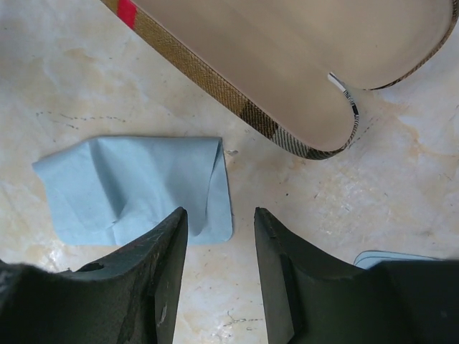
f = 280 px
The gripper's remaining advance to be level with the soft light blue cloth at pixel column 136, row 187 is 4 cm.
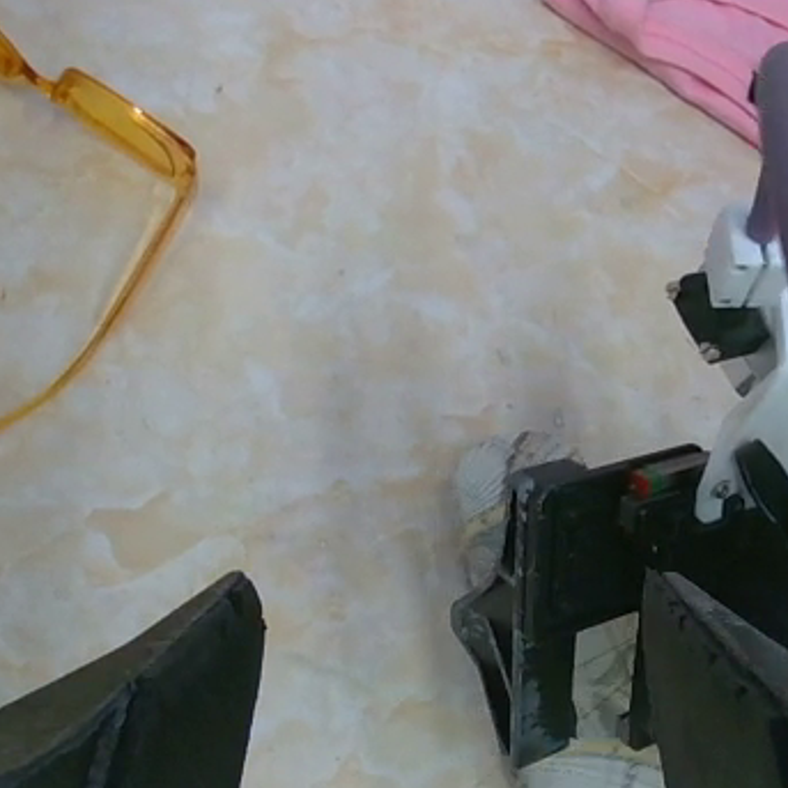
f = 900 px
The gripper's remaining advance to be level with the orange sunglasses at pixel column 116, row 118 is 26 cm.
